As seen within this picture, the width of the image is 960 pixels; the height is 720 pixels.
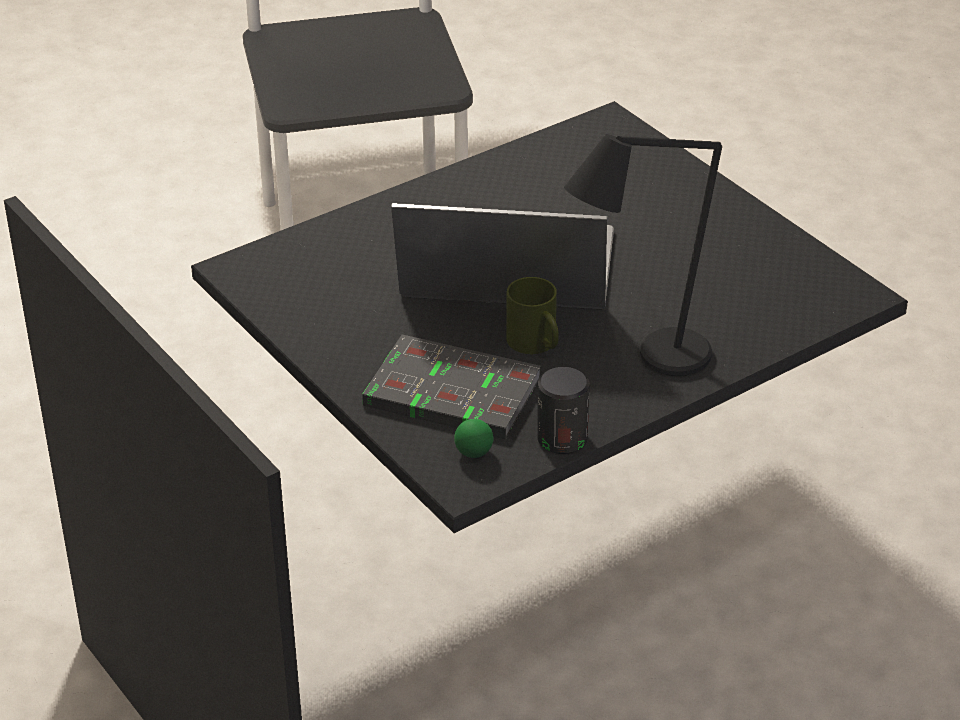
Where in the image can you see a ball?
(473, 438)

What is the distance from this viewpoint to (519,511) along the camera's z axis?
3984 millimetres

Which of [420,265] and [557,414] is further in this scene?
[420,265]

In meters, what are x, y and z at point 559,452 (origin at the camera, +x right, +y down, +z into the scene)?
(0.116, 0.135, 3.022)

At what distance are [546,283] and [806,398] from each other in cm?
119.6

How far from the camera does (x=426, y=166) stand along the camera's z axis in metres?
4.837

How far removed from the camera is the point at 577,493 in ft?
13.199

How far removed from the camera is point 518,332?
10.484ft

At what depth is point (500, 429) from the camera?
304.6cm

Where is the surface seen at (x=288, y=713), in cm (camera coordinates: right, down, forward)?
(-26.8, 49.5, 291.1)

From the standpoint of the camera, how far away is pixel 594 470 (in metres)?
4.076

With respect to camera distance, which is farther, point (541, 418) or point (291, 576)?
point (291, 576)

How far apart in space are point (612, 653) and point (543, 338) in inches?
29.58

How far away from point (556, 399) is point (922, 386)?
153.7 cm

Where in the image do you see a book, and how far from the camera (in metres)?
(451, 385), 3.120 metres

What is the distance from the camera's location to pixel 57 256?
9.910 ft

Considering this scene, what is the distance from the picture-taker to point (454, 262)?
325.3 centimetres

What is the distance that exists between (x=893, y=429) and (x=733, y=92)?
132.4 centimetres

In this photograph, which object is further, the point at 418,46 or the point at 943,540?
the point at 418,46
